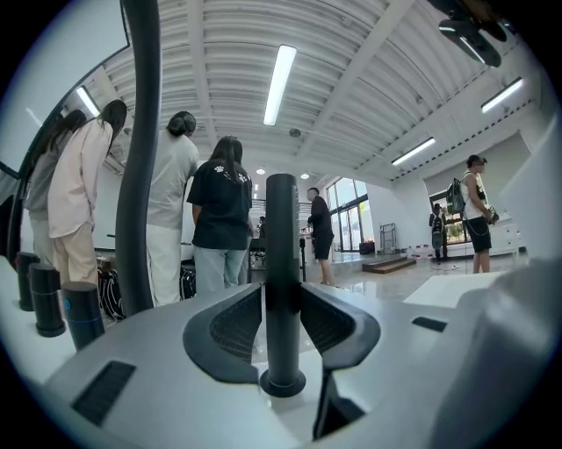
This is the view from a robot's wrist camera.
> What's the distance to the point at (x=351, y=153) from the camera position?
2.779 m
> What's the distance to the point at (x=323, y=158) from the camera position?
3.036 m
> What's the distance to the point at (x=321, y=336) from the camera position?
0.070 m
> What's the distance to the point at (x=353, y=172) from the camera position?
3.375 m
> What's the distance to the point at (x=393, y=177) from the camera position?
3.629 m
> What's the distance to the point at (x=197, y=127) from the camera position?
1.935 m
